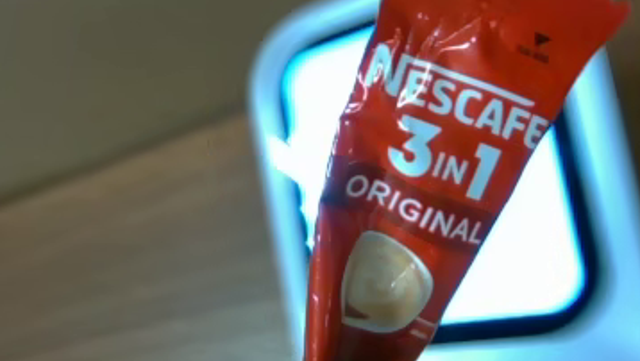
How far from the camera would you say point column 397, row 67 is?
7.9 cm
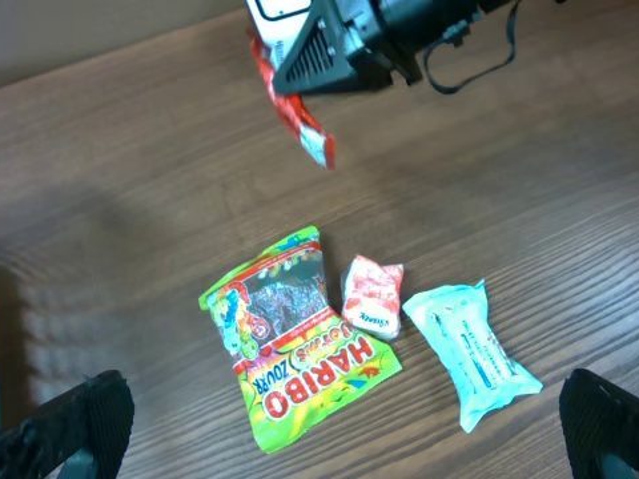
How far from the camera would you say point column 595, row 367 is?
38.7 cm
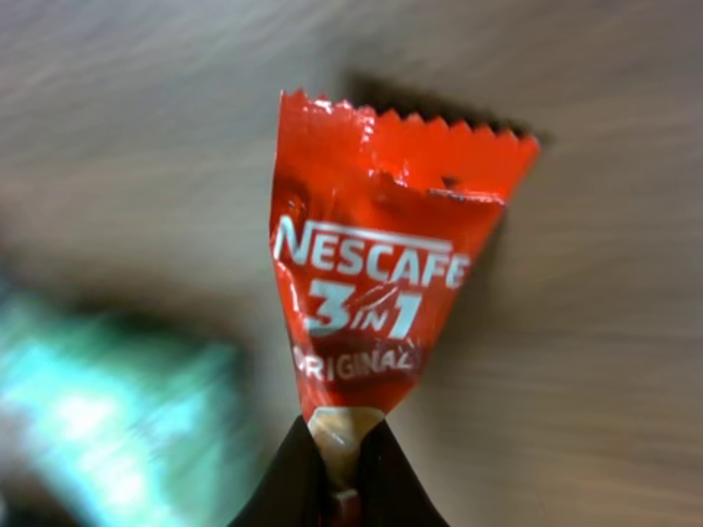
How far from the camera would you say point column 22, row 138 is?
9.6 cm
